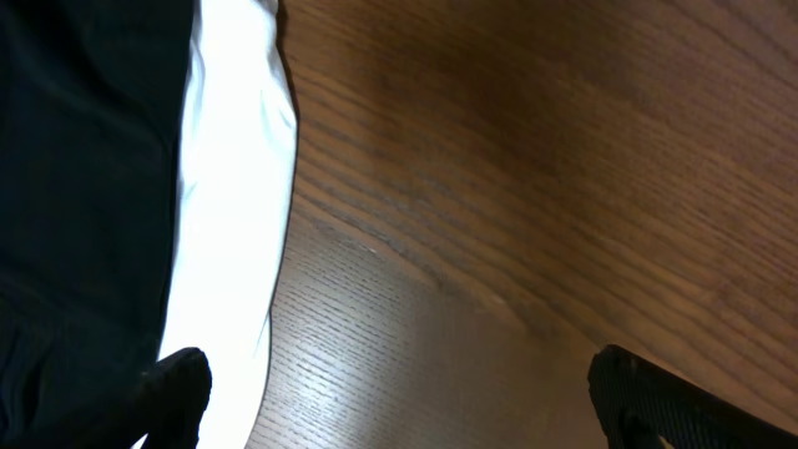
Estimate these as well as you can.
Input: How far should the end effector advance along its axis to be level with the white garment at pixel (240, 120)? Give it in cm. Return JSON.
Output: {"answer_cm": 15.0}
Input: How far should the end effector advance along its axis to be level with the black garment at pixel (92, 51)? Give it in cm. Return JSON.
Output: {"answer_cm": 14.9}
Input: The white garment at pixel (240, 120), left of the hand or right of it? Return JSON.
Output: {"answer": "left"}
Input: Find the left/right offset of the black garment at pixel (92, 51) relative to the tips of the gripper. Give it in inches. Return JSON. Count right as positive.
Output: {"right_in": -6.1}
